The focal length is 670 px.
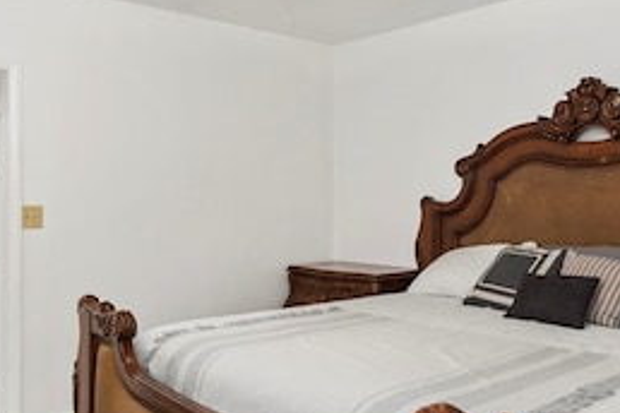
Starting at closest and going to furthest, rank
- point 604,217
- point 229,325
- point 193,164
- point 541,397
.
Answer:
point 541,397 → point 229,325 → point 604,217 → point 193,164

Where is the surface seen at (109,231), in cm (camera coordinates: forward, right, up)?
(389, -119, -15)

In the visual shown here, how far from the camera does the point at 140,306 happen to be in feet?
13.2

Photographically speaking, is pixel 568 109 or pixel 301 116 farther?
pixel 301 116

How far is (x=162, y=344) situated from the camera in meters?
2.53

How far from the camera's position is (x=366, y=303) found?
3.43 metres

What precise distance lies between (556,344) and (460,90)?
2.14 m

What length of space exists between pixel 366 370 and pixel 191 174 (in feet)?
8.21

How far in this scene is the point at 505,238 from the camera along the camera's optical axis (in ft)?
13.0

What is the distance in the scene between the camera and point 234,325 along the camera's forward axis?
266 centimetres

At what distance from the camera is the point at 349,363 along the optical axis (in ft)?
6.99

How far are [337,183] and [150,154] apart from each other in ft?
5.20

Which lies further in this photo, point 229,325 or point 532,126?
point 532,126

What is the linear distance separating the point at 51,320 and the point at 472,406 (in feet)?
8.74

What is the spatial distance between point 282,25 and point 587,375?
317 centimetres

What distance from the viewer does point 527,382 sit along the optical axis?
2.01 m

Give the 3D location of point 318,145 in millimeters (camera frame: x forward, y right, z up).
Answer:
(5013, 50, 465)

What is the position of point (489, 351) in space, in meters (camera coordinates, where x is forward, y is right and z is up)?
(2.41, 0.63, -0.51)

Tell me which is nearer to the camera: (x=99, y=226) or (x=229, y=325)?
(x=229, y=325)

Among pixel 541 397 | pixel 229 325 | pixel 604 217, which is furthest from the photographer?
pixel 604 217

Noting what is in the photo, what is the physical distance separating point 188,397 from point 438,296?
1783 mm

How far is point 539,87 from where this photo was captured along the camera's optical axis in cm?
391

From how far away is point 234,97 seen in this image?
14.7 feet
